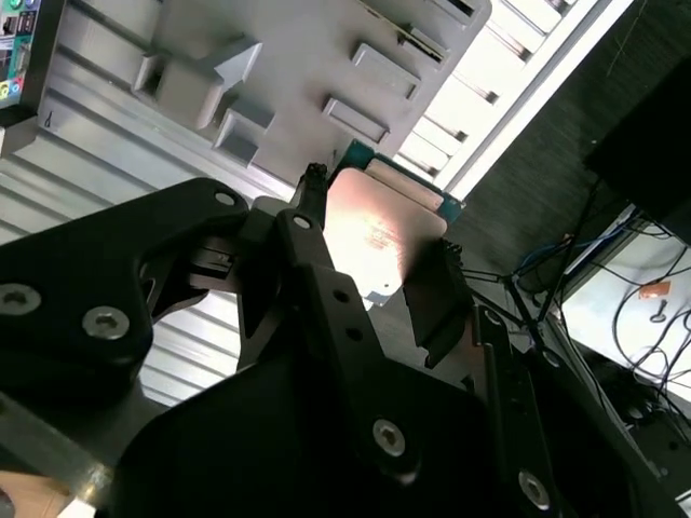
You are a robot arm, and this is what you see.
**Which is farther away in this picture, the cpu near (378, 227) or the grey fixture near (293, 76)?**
grey fixture

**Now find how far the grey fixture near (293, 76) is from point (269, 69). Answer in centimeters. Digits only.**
2.0

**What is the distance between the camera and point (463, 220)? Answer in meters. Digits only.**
1.380

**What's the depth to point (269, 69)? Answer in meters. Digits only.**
0.345

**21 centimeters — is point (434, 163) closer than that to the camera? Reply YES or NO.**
NO

